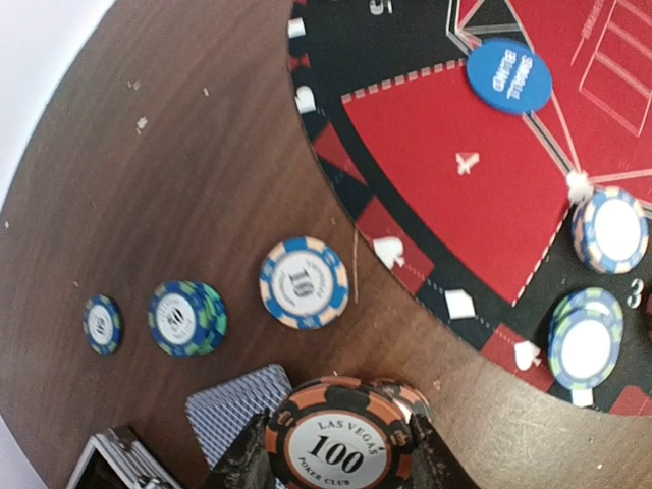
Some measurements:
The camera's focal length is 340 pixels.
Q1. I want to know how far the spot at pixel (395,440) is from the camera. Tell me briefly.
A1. The camera is 0.077 m from the spot at pixel (395,440).

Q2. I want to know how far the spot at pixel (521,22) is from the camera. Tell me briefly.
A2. The camera is 0.154 m from the spot at pixel (521,22).

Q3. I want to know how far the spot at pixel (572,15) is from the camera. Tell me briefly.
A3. The camera is 0.147 m from the spot at pixel (572,15).

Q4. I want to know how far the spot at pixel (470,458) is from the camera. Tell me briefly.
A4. The camera is 0.143 m from the spot at pixel (470,458).

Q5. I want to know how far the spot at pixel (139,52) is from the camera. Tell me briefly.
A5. The camera is 0.217 m from the spot at pixel (139,52).

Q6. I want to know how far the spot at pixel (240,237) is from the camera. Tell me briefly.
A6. The camera is 0.179 m from the spot at pixel (240,237).

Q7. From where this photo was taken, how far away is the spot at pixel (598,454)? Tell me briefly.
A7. It's about 0.127 m away.

